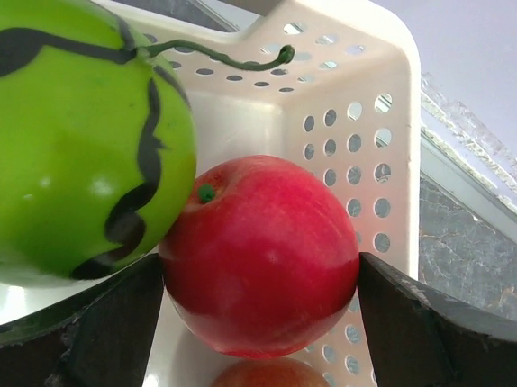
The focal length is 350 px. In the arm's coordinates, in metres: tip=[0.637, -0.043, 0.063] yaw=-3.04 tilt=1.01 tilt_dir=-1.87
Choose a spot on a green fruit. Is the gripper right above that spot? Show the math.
Green fruit: pixel (83, 148)
Going straight down, the gripper lands at: (258, 260)
Offset right in the picture: about -0.070 m
Offset up in the picture: about 0.032 m
Picture right, in the arm's axes = (cos(yaw), sin(yaw)) = (cos(-3.04), sin(-3.04)) = (-0.995, -0.101)
Picture up, in the arm's axes = (-sin(yaw), cos(yaw)) = (0.101, -0.995)
Move = offset right * picture right + offset up * picture up = -0.070 * (-0.995, -0.101) + 0.032 * (0.101, -0.995) = (0.073, -0.025) m
New position = tip + move = (0.637, -0.043) + (0.073, -0.025) = (0.710, -0.068) m
Length of the move = sqrt(0.073^2 + (-0.025)^2) = 0.077 m
Lined up (within 0.02 m)? 0.077 >= 0.02, so no
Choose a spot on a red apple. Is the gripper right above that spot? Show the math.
Red apple: pixel (259, 252)
Going straight down, the gripper lands at: (258, 260)
Offset right in the picture: about -0.021 m
Offset up in the picture: about 0.007 m
Picture right, in the arm's axes = (cos(yaw), sin(yaw)) = (cos(-3.04), sin(-3.04)) = (-0.995, -0.101)
Picture up, in the arm's axes = (-sin(yaw), cos(yaw)) = (0.101, -0.995)
Move = offset right * picture right + offset up * picture up = -0.021 * (-0.995, -0.101) + 0.007 * (0.101, -0.995) = (0.022, -0.005) m
New position = tip + move = (0.637, -0.043) + (0.022, -0.005) = (0.659, -0.048) m
Length of the move = sqrt(0.022^2 + (-0.005)^2) = 0.023 m
Lined up (within 0.02 m)? 0.023 >= 0.02, so no
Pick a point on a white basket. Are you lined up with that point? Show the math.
White basket: pixel (358, 56)
Going straight down, the gripper lands at: (258, 260)
Offset right in the picture: about 0.033 m
Offset up in the picture: about 0.084 m
Picture right, in the arm's axes = (cos(yaw), sin(yaw)) = (cos(-3.04), sin(-3.04)) = (-0.995, -0.101)
Picture up, in the arm's axes = (-sin(yaw), cos(yaw)) = (0.101, -0.995)
Move = offset right * picture right + offset up * picture up = 0.033 * (-0.995, -0.101) + 0.084 * (0.101, -0.995) = (-0.024, -0.087) m
New position = tip + move = (0.637, -0.043) + (-0.024, -0.087) = (0.613, -0.130) m
Length of the move = sqrt((-0.024)^2 + (-0.087)^2) = 0.090 m
Lined up (within 0.02 m)? 0.090 >= 0.02, so no
